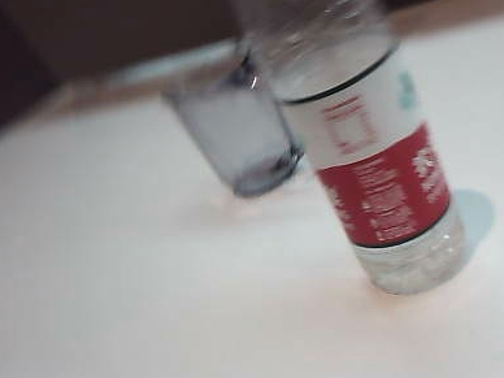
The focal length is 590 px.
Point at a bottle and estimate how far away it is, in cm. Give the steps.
Location: (377, 163)
Edges: (299, 136), (412, 83)
Apparent size = sqrt((412 - 299)^2 + (136 - 83)^2) = 125 px
Real size ≈ 5.6 cm
Depth = focal length * real size / apparent size = 590 * 5.6 / 125 = 26.4 cm
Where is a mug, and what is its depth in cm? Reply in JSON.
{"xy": [234, 130], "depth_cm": 46.9}
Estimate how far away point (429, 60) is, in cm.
58.3
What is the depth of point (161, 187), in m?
0.65
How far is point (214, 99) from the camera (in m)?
0.45
